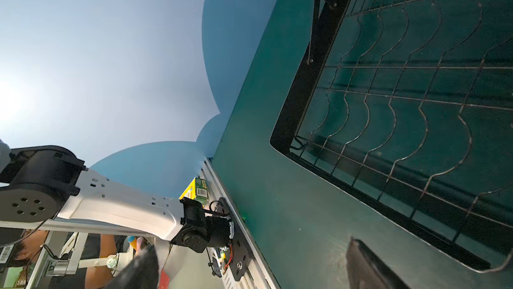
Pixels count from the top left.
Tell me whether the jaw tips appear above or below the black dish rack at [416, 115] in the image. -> The jaw tips appear below the black dish rack at [416, 115] in the image.
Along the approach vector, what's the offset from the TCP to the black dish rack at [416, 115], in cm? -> That'd be 18.3 cm.
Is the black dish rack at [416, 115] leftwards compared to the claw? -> No
